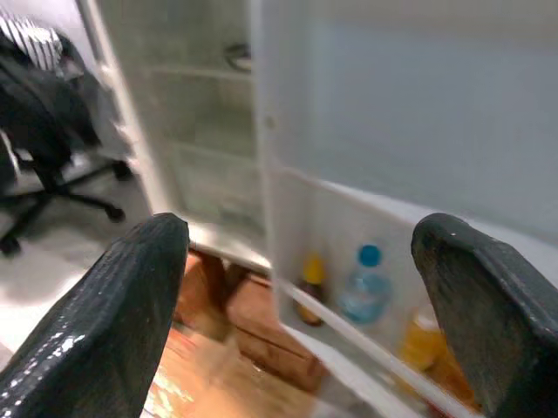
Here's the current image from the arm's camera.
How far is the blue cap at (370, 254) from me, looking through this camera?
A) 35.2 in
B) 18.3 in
B
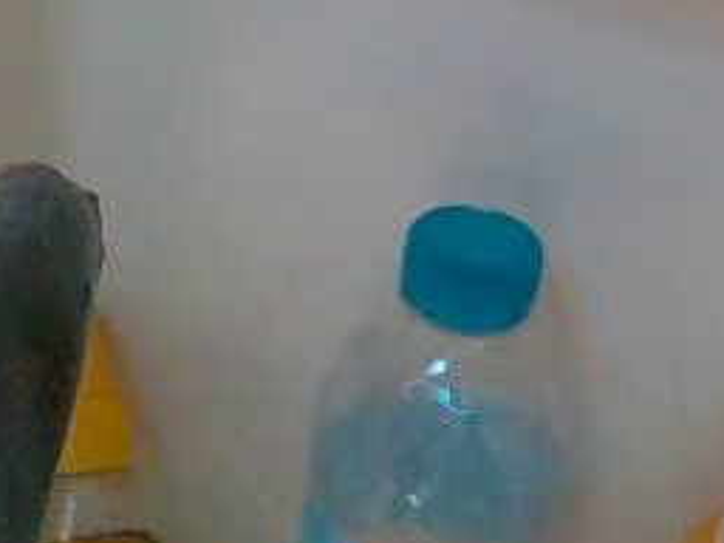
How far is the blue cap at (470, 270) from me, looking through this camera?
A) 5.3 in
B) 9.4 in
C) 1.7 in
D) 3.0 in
B
